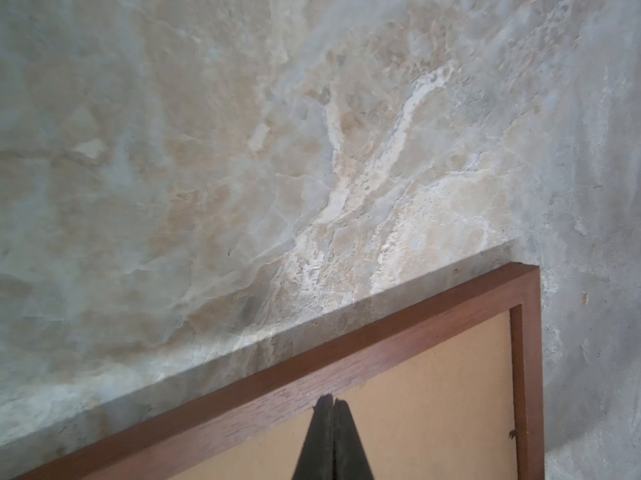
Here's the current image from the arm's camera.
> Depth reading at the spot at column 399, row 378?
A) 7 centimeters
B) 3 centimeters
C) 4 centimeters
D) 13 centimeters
D
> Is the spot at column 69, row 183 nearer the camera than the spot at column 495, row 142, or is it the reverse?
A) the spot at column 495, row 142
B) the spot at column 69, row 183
B
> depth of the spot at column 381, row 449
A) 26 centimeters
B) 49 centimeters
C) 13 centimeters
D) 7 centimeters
C
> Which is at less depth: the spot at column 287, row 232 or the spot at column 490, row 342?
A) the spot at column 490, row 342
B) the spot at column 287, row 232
B
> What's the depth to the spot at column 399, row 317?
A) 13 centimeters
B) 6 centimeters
A
